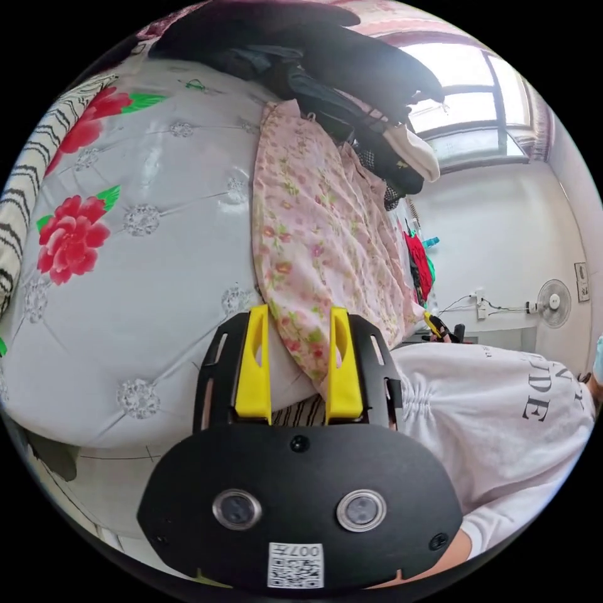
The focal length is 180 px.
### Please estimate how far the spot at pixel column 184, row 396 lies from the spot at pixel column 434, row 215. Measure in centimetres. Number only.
274.5

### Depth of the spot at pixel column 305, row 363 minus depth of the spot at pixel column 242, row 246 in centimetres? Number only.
3.0

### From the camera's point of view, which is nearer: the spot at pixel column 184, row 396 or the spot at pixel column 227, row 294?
spot at pixel column 184, row 396

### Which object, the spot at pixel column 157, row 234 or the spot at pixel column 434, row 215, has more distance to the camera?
spot at pixel column 434, row 215

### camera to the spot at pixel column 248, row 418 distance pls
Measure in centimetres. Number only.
6.0

